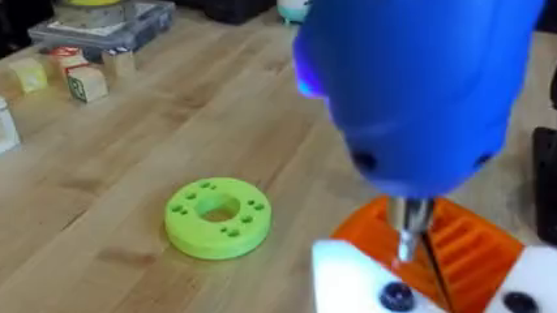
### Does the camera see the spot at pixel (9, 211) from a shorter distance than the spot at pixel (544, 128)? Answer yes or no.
yes

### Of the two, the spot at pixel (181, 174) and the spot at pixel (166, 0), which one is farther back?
spot at pixel (166, 0)

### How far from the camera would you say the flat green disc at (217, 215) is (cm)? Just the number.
41.5

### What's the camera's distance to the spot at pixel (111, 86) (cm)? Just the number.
62.0

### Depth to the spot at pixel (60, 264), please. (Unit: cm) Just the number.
37.0

